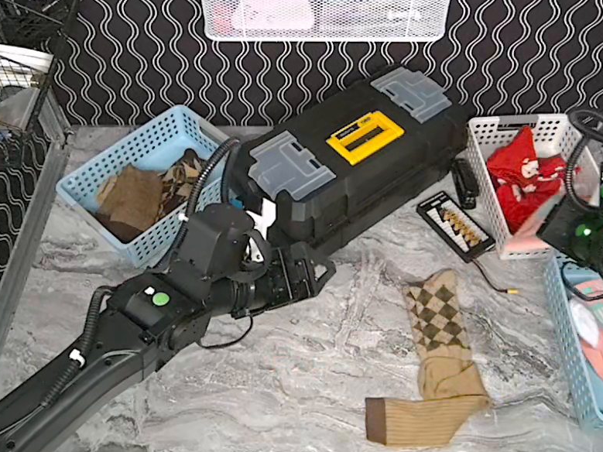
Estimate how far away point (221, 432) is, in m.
0.848
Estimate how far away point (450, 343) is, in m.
0.923
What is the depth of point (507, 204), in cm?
101.6
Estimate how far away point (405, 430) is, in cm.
84.6
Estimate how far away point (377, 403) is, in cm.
87.2
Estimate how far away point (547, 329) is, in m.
0.950
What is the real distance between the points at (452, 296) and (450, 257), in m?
0.091
